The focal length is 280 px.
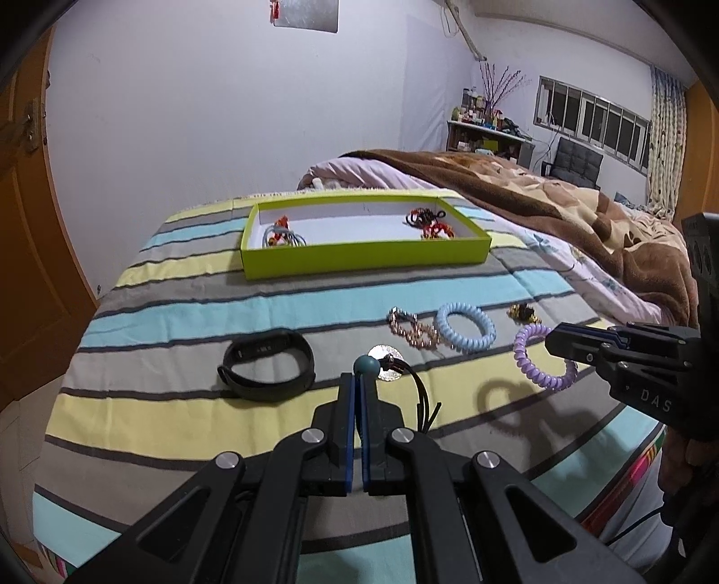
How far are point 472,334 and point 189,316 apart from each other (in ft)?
0.809

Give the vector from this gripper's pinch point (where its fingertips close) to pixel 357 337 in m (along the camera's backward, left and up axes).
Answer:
(-0.081, -0.001, 0.013)

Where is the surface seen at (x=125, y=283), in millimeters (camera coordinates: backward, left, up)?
(-250, 280, 30)

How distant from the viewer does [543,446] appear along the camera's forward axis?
13.6cm

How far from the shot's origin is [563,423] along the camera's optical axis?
0.147 m

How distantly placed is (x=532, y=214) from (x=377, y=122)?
51.87 inches

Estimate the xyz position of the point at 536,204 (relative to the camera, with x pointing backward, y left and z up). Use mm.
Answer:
(-630, -520, 299)

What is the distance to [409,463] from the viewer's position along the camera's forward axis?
67 millimetres

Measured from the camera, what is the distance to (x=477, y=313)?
0.752ft

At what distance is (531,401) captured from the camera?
16.5 centimetres

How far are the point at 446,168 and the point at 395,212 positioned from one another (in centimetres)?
49.5

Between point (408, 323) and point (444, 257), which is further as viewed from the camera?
point (444, 257)

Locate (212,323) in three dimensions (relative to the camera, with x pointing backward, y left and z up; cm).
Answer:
(-21.3, 12.1, -1.3)

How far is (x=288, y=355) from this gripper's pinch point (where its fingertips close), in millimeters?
79

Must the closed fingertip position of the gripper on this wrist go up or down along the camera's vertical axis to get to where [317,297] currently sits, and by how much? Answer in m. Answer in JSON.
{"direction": "up", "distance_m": 0.045}

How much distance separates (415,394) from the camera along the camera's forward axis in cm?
17.4

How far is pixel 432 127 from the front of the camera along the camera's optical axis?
73.17 inches

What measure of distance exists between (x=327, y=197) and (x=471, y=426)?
0.335 meters

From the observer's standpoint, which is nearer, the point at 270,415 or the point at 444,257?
the point at 270,415

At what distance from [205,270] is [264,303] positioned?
103 mm

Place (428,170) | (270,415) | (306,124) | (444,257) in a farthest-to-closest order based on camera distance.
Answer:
(306,124) → (428,170) → (444,257) → (270,415)

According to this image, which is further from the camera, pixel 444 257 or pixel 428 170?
pixel 428 170

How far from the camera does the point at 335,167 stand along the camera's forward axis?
705mm

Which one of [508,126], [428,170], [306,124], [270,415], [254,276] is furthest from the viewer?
[508,126]

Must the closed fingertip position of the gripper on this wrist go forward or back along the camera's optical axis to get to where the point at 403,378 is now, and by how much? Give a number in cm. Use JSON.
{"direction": "forward", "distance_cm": 5.3}

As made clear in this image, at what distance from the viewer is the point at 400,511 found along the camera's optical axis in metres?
0.113

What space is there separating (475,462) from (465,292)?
22.1cm
